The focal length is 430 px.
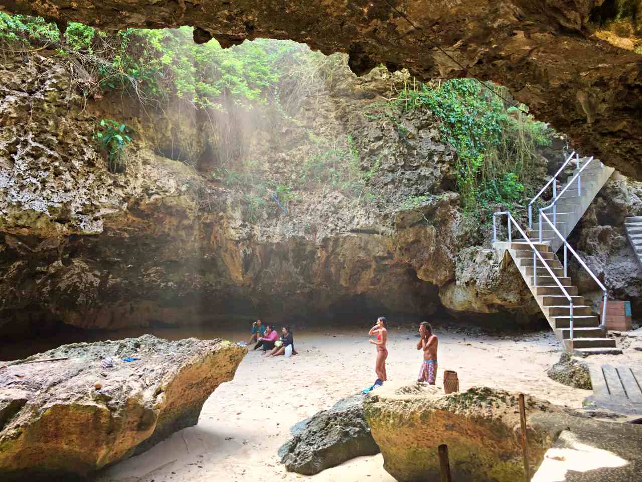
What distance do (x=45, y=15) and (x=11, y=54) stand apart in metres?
6.26

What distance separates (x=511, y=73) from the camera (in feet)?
11.0

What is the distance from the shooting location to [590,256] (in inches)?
428

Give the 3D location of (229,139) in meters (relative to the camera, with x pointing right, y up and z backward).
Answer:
(-2.36, 2.62, -11.04)

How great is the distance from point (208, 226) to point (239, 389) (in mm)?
4474

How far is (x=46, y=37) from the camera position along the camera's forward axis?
7668 millimetres

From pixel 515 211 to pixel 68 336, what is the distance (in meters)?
12.4

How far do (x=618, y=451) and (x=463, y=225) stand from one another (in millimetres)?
8679

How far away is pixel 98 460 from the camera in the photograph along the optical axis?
424cm

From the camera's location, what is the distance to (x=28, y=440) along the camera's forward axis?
393cm

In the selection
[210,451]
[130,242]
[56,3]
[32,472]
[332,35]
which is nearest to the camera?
[56,3]

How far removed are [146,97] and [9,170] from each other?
10.5 ft

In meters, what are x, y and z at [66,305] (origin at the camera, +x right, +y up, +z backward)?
(-6.73, -1.71, -11.27)

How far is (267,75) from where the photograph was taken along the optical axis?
37.3ft

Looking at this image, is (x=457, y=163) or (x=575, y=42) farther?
(x=457, y=163)

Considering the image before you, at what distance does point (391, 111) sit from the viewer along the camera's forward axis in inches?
443

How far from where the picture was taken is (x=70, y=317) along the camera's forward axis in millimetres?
11469

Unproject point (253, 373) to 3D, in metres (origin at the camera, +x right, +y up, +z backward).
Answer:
(-1.36, -2.64, -8.50)

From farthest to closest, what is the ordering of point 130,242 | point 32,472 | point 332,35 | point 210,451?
point 130,242 → point 210,451 → point 32,472 → point 332,35

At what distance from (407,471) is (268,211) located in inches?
311

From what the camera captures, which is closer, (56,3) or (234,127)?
(56,3)

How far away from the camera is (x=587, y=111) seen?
3621 mm

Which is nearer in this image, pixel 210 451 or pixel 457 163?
pixel 210 451
